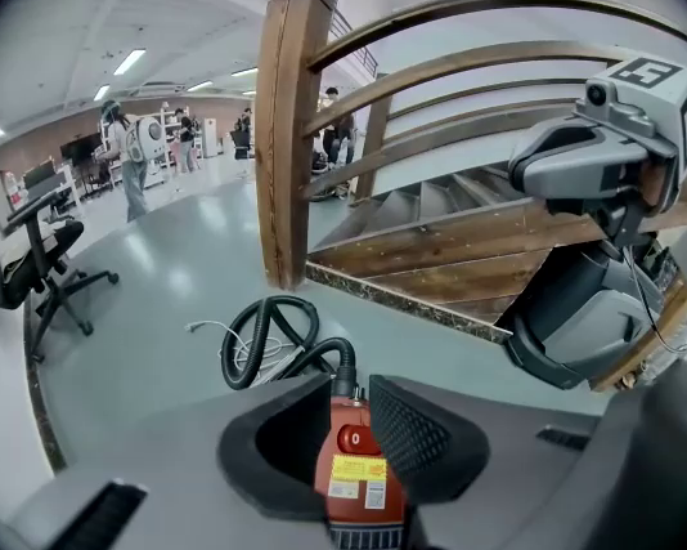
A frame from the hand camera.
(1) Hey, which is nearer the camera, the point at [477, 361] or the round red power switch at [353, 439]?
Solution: Of the point at [477, 361] and the round red power switch at [353, 439], nearest the camera position is the round red power switch at [353, 439].
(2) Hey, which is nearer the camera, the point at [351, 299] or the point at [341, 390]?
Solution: Of the point at [351, 299] and the point at [341, 390], nearest the camera position is the point at [341, 390].
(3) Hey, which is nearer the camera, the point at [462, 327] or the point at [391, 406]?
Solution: Of the point at [462, 327] and the point at [391, 406], nearest the camera position is the point at [391, 406].
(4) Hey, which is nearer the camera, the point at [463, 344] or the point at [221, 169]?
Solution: Of the point at [463, 344] and the point at [221, 169], nearest the camera position is the point at [463, 344].
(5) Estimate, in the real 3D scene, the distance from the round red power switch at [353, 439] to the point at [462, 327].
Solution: The distance from the round red power switch at [353, 439] to the point at [462, 327] is 87.9 centimetres.
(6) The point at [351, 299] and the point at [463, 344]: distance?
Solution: The actual distance between the point at [351, 299] and the point at [463, 344] is close to 58.8 centimetres.
